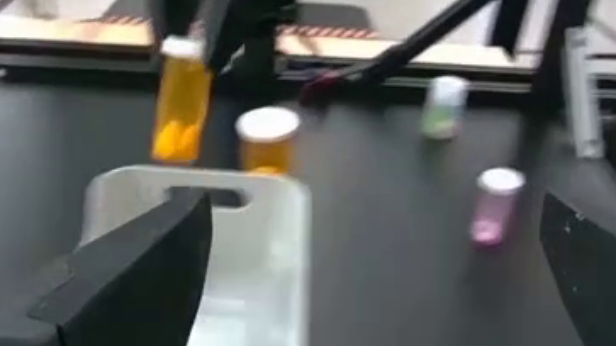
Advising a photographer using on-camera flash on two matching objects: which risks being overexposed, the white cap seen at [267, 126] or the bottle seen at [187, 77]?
The bottle
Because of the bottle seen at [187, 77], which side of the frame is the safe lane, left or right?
Right
